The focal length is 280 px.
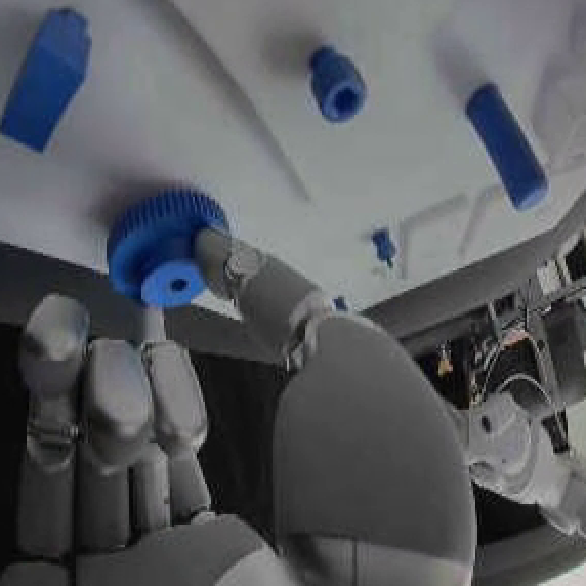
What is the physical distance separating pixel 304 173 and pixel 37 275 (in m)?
0.15

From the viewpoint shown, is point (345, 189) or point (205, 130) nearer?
point (205, 130)

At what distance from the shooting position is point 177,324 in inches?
9.67

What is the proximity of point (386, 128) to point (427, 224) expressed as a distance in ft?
0.34

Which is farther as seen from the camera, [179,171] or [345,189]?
[345,189]

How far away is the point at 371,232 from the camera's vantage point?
0.20 meters

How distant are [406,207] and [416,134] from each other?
0.224 ft

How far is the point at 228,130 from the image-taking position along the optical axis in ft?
0.32

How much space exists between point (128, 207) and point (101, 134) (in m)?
0.04

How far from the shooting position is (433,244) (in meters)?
0.23

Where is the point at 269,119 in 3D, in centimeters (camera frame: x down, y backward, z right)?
(-4.6, -8.7, -0.5)

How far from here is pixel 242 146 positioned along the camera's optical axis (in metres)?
0.11

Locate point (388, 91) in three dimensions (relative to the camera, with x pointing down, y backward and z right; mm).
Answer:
(-57, -91, 36)

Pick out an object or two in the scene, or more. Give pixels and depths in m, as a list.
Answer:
- blue gear (164,246): 0.111 m

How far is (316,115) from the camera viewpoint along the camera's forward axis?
0.09 m

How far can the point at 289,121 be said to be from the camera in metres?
0.09

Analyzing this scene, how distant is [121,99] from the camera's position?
6.9 centimetres
